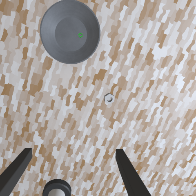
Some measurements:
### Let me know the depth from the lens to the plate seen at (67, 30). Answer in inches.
15.0 in

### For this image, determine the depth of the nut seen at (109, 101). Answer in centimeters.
43.3 cm

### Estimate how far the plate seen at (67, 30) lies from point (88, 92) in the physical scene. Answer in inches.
6.6 in

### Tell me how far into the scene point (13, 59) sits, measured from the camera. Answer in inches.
15.3 in

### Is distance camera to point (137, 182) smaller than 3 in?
No

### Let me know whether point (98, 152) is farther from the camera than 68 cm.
No

